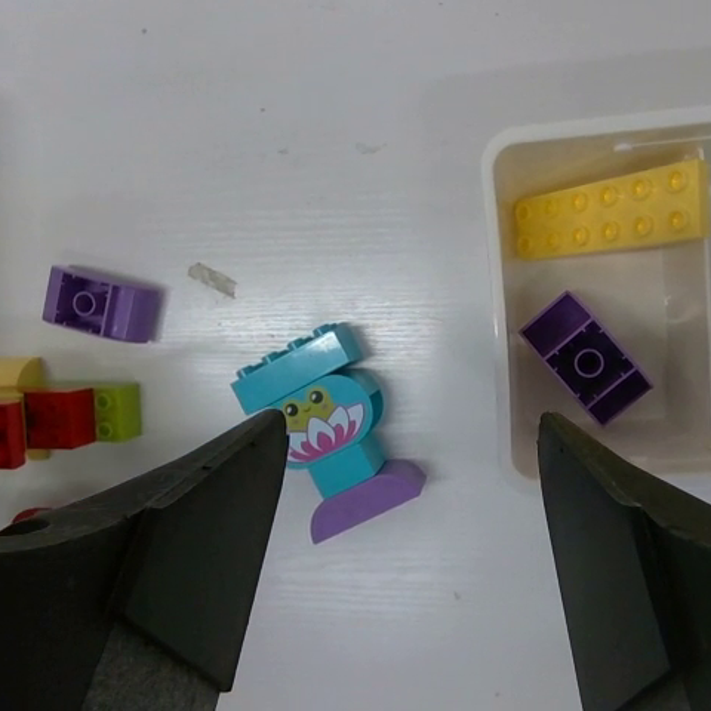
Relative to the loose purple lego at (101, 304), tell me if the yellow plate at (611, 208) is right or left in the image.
right
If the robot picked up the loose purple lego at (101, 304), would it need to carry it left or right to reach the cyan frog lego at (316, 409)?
right
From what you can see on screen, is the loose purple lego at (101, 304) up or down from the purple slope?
up
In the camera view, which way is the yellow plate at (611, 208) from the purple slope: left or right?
right
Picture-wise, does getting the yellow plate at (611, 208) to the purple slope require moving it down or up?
down
